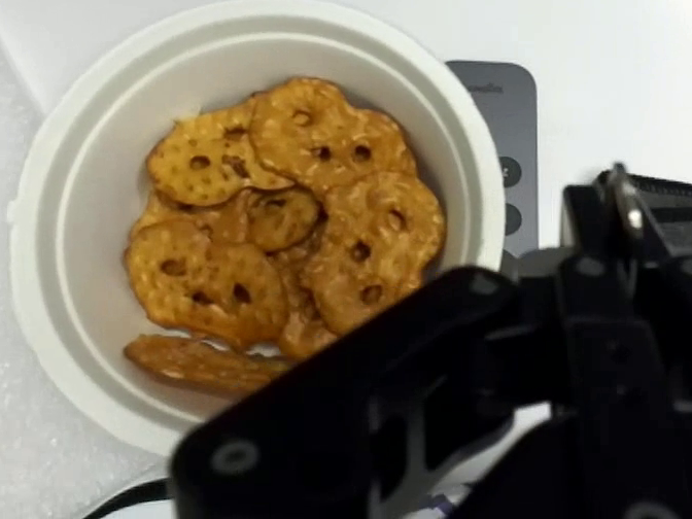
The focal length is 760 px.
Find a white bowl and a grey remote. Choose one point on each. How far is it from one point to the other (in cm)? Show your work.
White bowl: at (226, 48), depth ≈ 26.9 cm
Grey remote: at (499, 82), depth ≈ 31.9 cm
Gap across the image ≈ 10.0 cm
Depth gap = 31.9 - 26.9 = 5.0 cm
Total distance = √(gap across the image² + depth gap²) = √(10.0² + 5.0²) = 11.2 cm
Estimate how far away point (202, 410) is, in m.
0.23
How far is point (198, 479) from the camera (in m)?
0.08
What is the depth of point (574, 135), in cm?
32.0
